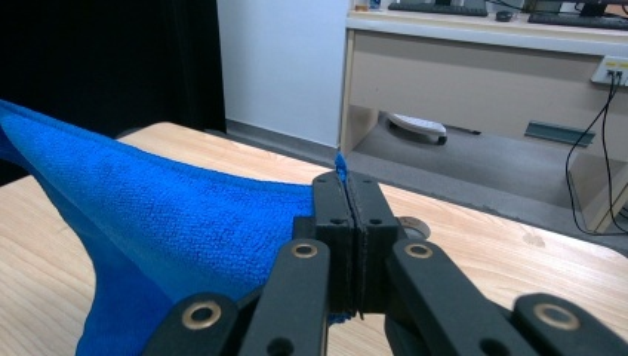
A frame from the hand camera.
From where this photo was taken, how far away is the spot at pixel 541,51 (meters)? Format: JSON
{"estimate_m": 1.12}
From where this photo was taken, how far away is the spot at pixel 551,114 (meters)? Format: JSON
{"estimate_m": 1.20}
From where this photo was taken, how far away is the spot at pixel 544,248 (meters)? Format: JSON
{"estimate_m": 0.40}
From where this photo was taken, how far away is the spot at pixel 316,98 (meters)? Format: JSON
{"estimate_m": 1.63}
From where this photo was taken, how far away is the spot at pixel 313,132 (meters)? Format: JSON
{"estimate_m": 1.74}
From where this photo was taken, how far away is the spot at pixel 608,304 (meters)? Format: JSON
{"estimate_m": 0.33}
